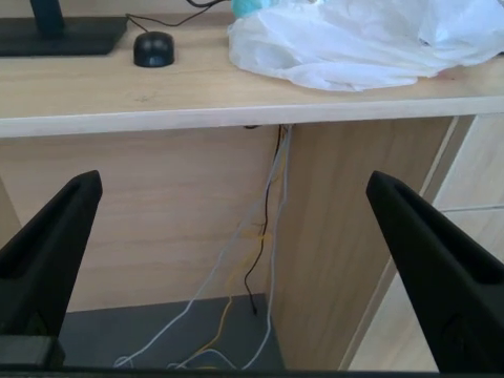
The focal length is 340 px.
Input: Tell me the coordinates of the mouse in the camera's frame of reference, where the axes are x right, y down, z forward, in millimeters.
Output: (-68, -190, 417)
